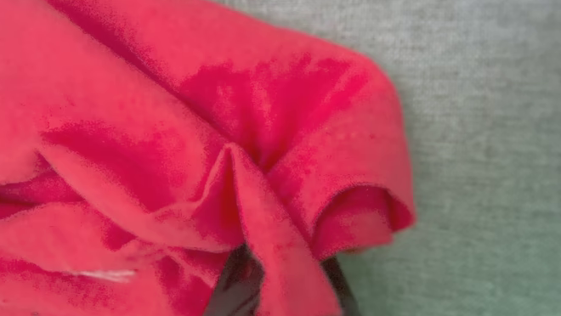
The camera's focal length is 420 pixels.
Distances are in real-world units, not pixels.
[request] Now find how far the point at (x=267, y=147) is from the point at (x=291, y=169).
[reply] 1.2 cm
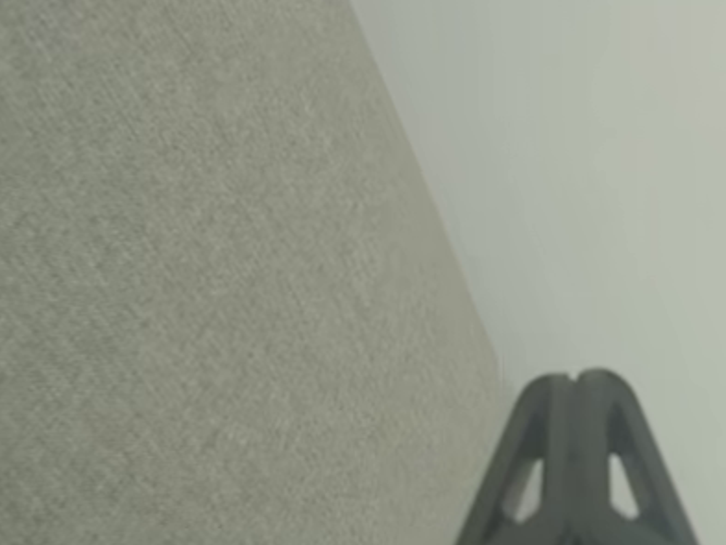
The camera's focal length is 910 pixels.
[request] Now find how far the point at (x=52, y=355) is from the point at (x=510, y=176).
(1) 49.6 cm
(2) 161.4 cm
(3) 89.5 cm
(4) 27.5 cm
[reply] 1
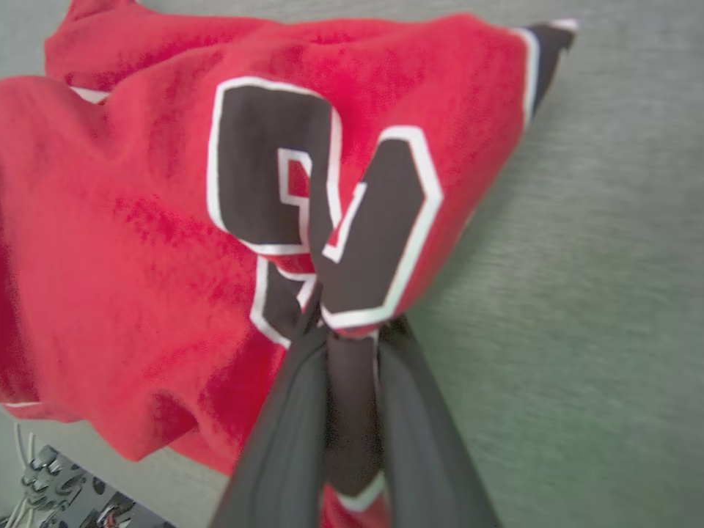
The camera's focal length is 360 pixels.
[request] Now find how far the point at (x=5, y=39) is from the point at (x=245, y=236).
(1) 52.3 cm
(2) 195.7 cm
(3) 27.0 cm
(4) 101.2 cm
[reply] 3
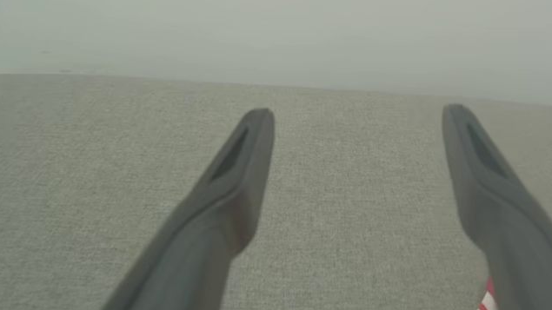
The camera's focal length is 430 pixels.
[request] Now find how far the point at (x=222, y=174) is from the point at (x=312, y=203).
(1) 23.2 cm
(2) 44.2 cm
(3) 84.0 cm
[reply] 1
